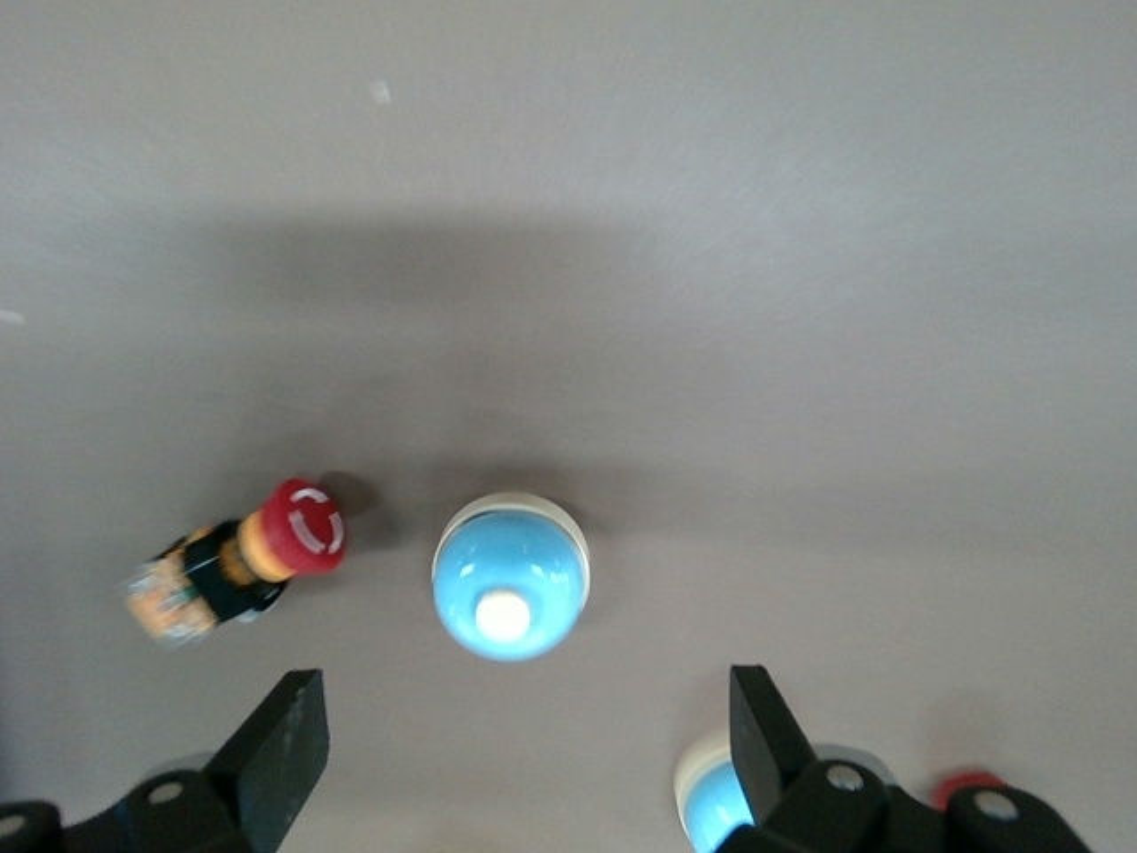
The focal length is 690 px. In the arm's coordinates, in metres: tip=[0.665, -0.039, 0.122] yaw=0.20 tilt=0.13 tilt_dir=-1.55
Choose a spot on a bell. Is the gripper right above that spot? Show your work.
Bell: pixel (507, 578)
Where the gripper would land: (549, 509)
Offset right in the picture ≈ -0.015 m
Offset up in the picture ≈ -0.017 m
Picture right, in the arm's axes = (cos(yaw), sin(yaw)) = (cos(0.20), sin(0.20)) = (0.980, 0.199)
Picture up, in the arm's axes = (-sin(yaw), cos(yaw)) = (-0.199, 0.980)
Move = offset right · picture right + offset up · picture up = -0.015 · (0.980, 0.199) + (-0.017) · (-0.199, 0.980) = (-0.011, -0.020) m
Goal = tip + move = (0.665, -0.039) + (-0.011, -0.020) = (0.654, -0.059) m
Distance to move = √((-0.011)² + (-0.020)²) = 0.023 m
Lined up (within 0.02 m)? 0.023 ≥ 0.02, so no
